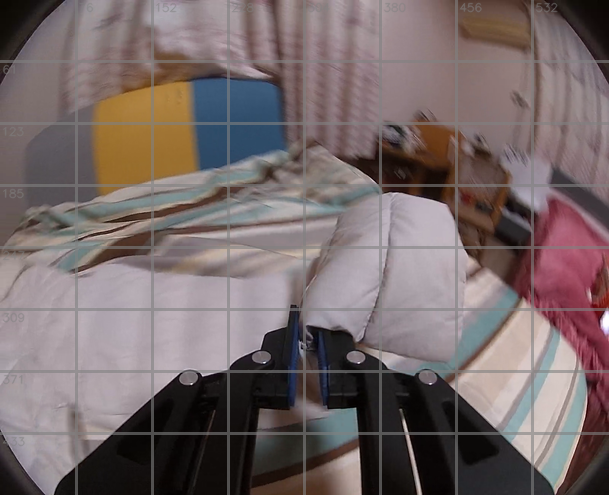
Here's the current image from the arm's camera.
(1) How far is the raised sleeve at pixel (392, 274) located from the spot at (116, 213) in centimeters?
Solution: 80.4 cm
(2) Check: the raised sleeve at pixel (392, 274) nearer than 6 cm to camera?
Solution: no
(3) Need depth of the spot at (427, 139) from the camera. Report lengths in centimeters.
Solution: 140.0 cm
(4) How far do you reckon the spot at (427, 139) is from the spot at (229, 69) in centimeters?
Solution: 140.7 cm
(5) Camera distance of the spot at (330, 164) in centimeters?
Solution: 73.2 cm
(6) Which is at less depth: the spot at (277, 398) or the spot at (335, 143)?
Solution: the spot at (277, 398)
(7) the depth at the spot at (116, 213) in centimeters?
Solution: 56.2 cm
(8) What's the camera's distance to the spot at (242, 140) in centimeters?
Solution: 80.1 cm
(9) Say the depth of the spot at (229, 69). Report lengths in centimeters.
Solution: 68.4 cm
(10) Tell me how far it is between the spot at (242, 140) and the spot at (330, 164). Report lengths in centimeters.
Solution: 36.1 cm
